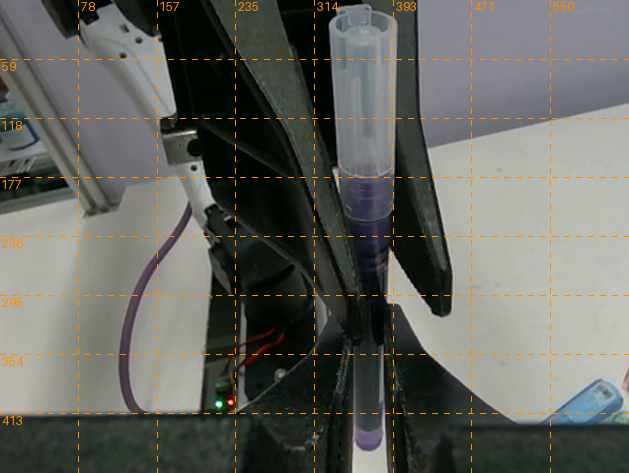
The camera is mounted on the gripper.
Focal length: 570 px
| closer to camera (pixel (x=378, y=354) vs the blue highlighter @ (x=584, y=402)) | pixel (x=378, y=354) |
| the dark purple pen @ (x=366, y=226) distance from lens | 12 cm |
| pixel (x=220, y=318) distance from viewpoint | 60 cm |
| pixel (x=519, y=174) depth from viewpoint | 67 cm |
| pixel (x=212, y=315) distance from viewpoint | 61 cm |
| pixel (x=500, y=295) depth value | 54 cm |
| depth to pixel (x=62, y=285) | 71 cm |
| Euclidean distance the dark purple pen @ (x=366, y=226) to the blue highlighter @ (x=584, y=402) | 39 cm |
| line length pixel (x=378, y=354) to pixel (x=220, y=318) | 48 cm |
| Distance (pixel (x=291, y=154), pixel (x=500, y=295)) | 46 cm |
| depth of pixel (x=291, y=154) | 12 cm |
